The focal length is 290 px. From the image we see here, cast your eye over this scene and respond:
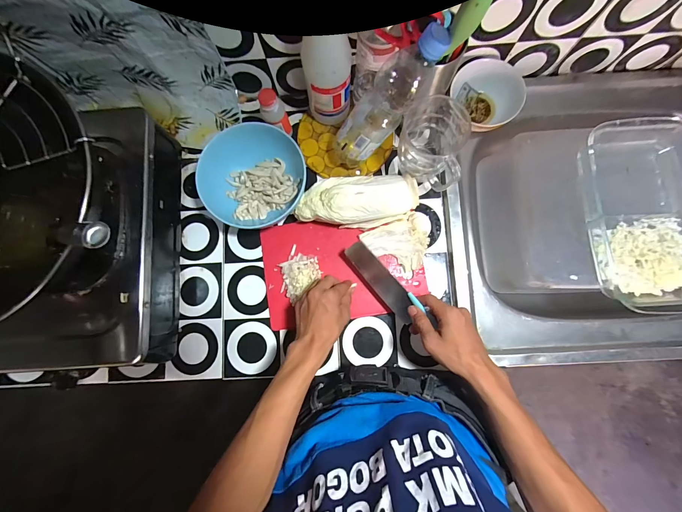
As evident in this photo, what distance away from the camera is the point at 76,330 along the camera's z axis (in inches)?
19.28

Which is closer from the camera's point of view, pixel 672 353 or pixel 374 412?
pixel 374 412

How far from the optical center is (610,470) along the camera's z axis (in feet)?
3.78

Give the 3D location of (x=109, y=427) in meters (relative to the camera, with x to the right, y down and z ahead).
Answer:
(-1.034, 0.769, 1.306)

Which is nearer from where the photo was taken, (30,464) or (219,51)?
(219,51)

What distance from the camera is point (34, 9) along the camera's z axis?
358mm

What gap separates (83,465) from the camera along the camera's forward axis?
4.115ft

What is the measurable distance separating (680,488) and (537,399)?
601 mm

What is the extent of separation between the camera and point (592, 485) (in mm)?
1170

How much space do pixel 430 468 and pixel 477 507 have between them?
0.04 metres

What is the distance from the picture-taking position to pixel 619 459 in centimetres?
114.7

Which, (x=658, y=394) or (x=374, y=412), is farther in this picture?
(x=658, y=394)

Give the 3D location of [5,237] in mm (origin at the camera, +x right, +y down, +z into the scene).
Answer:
(-446, -25, 388)

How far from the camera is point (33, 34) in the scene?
0.40 m

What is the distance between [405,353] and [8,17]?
71.6 centimetres

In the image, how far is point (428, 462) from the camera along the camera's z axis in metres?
0.26

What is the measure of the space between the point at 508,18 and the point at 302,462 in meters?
0.64

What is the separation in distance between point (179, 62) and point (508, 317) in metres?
0.68

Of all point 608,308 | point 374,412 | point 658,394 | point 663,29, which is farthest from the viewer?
point 658,394

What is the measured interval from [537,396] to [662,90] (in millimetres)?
1126

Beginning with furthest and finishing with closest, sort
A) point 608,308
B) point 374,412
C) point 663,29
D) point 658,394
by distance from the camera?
point 658,394, point 608,308, point 663,29, point 374,412

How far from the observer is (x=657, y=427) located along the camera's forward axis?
1181 millimetres

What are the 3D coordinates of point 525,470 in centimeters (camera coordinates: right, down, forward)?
(20.0, 23.1, 31.5)
